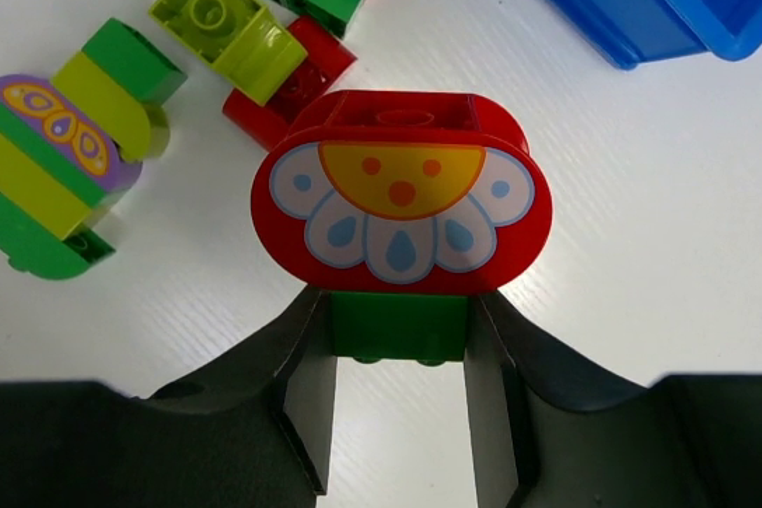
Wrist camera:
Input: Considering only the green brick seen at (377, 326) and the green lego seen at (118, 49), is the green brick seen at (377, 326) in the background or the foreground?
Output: the foreground
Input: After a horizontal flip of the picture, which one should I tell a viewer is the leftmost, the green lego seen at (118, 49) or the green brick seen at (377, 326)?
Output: the green brick
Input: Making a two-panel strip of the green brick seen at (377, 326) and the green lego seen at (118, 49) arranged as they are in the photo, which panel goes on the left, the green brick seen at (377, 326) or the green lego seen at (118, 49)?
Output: the green lego
